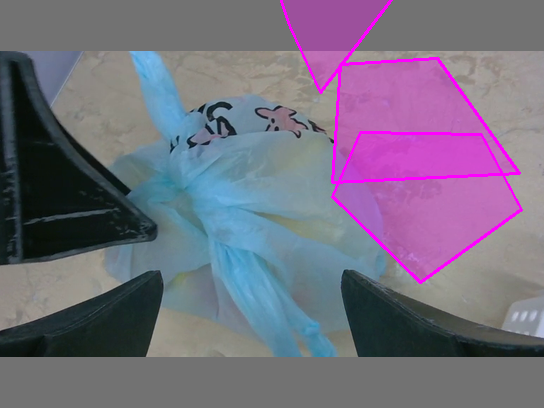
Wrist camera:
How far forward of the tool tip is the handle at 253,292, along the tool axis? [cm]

About 1.3 centimeters

